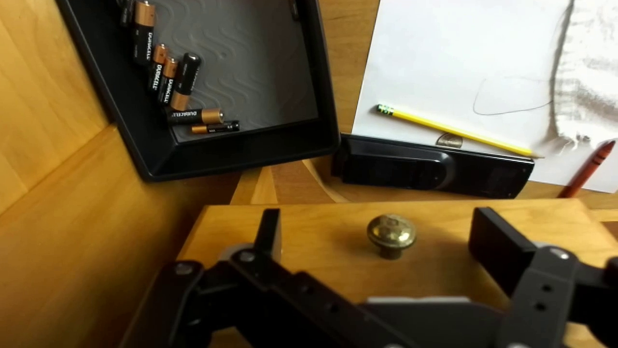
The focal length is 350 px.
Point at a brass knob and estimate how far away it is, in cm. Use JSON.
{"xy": [392, 232], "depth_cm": 15.3}
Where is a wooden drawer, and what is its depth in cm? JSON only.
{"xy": [338, 261], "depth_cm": 15.8}
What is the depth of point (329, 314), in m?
0.08
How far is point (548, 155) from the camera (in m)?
0.34
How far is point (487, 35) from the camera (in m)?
0.28
